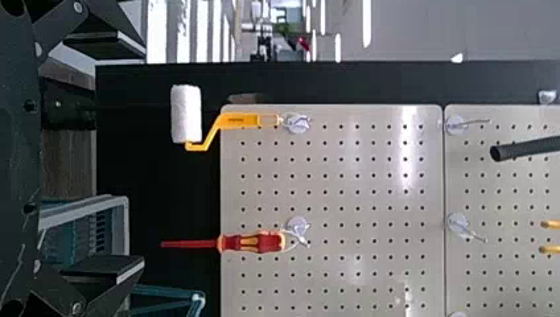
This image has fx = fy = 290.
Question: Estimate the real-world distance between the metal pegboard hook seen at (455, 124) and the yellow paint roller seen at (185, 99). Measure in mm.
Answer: 457 millimeters

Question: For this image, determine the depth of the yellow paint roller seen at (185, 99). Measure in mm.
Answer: 403 millimeters

